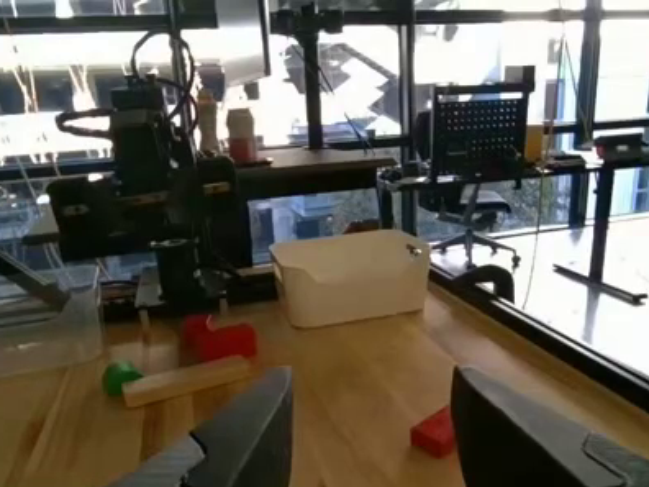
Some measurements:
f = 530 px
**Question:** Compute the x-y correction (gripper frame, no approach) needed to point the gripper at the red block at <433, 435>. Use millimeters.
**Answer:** Aligning the claw with the red block at <433, 435> in the gripper frame takes 69 mm right and 187 mm down.

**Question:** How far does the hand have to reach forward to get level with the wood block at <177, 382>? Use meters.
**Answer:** Only counting the approach direction, the wood block at <177, 382> is forward of the fingertip plane by 0.360 m.

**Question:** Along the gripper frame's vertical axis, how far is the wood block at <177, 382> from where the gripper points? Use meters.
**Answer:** The up/down offset of the wood block at <177, 382> from the tool axis, in the gripper's frame, is 0.205 m down.

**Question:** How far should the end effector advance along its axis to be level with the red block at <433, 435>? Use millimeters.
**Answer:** The approach-axis offset between the TCP and the red block at <433, 435> is 250 mm.

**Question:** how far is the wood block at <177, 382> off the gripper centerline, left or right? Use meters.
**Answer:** I need to move sideways to line up with the wood block at <177, 382>, and the move is 0.158 m left.

